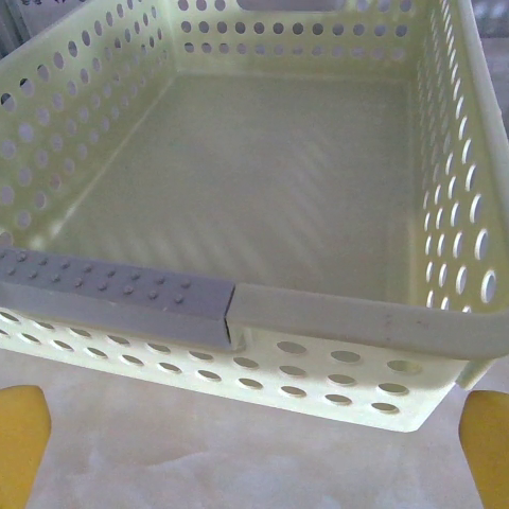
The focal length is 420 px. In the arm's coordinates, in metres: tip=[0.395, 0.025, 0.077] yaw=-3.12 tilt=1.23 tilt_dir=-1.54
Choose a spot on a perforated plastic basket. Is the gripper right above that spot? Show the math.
Perforated plastic basket: pixel (312, 163)
Spot straight below the gripper: (260, 492)
Gap right in the picture: about 0.035 m
Gap up in the picture: about 0.180 m
Picture right, in the arm's axes = (cos(yaw), sin(yaw)) = (cos(-3.12), sin(-3.12)) = (-1.000, -0.022)
Picture up, in the arm's axes = (-sin(yaw), cos(yaw)) = (0.022, -1.000)
Move = gap right * picture right + gap up * picture up = 0.035 * (-1.000, -0.022) + 0.180 * (0.022, -1.000) = (-0.031, -0.181) m
Goal = tip + move = (0.395, 0.025) + (-0.031, -0.181) = (0.364, -0.156) m
Length of the move = sqrt((-0.031)^2 + (-0.181)^2) = 0.184 m
Lined up (within 0.02 m)? 0.184 >= 0.02, so no
